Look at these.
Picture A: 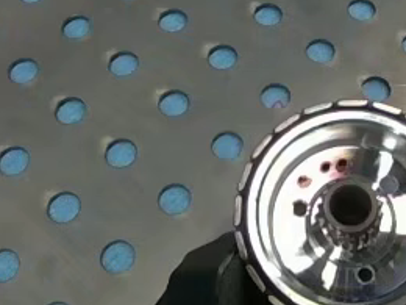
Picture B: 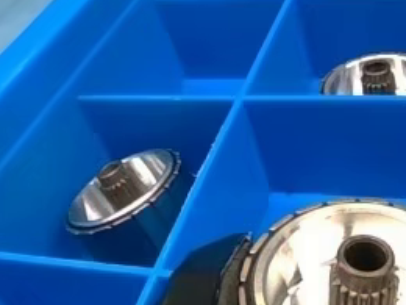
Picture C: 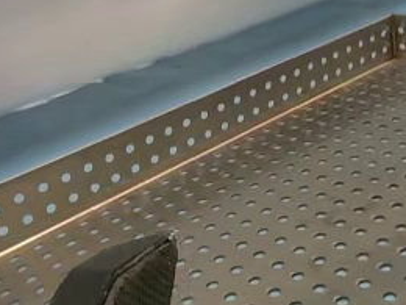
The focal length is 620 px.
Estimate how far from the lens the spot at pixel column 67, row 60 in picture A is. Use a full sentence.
The camera sees the spot at pixel column 67, row 60 in picture A at a depth of 14.1cm.
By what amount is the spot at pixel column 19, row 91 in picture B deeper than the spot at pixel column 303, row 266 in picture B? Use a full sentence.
Taking the spot at pixel column 303, row 266 in picture B as the reference, the spot at pixel column 19, row 91 in picture B is farther away by 7.7cm.
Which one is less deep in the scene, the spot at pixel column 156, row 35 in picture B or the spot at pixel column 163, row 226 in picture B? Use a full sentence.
The spot at pixel column 156, row 35 in picture B and the spot at pixel column 163, row 226 in picture B differ in depth, and the closer of them is the spot at pixel column 163, row 226 in picture B.
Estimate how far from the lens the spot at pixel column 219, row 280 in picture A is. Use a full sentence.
The distance between the lens and the spot at pixel column 219, row 280 in picture A is 9.3cm.
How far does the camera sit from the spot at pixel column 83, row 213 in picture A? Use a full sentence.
The distance between the lens and the spot at pixel column 83, row 213 in picture A is 12.4cm.
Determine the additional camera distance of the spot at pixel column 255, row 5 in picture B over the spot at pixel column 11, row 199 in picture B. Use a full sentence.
The distance from the camera to the spot at pixel column 255, row 5 in picture B minus the distance to the spot at pixel column 11, row 199 in picture B comes out to 4.4cm.
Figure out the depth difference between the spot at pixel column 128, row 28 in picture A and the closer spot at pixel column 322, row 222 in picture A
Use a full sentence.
From the viewpoint, the spot at pixel column 128, row 28 in picture A is farther than the spot at pixel column 322, row 222 in picture A by approximately 4.4cm.
